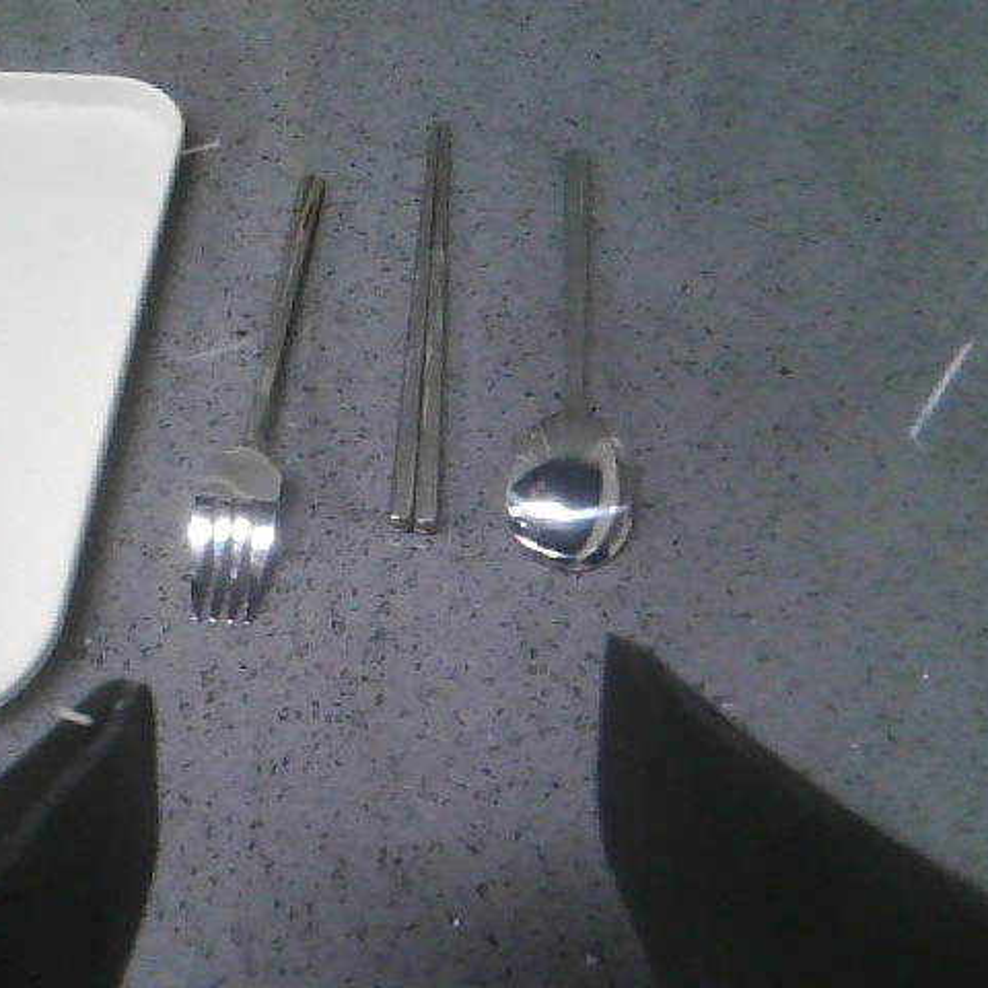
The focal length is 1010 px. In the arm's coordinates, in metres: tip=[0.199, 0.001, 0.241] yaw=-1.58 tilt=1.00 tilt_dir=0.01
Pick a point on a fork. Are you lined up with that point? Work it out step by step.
Fork: at (252, 464)
Going straight down, the gripper lands at: (409, 980)
Offset right in the image ~ -0.042 m
Offset up in the image ~ 0.138 m
Image right, in the arm's axes = (cos(yaw), sin(yaw)) = (cos(-1.58), sin(-1.58)) = (-0.009, -1.000)
Image up, in the arm's axes = (-sin(yaw), cos(yaw)) = (1.000, -0.009)
Move = offset right * image right + offset up * image up = -0.042 * (-0.009, -1.000) + 0.138 * (1.000, -0.009) = (0.138, 0.041) m
Goal = tip + move = (0.199, 0.001) + (0.138, 0.041) = (0.337, 0.042) m
Length of the move = sqrt(0.138**2 + 0.041**2) = 0.144 m
Lined up (within 0.02 m)? 0.144 >= 0.02, so no
